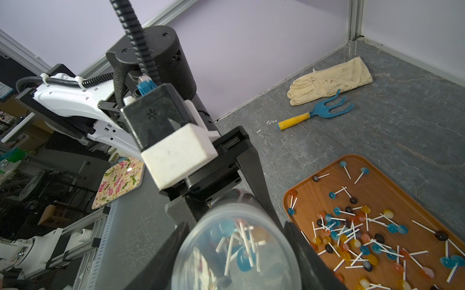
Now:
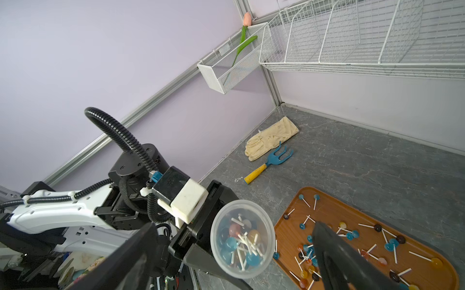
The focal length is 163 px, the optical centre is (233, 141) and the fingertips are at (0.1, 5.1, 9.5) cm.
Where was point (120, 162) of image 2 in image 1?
[123, 42]
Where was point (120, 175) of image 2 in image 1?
[120, 61]
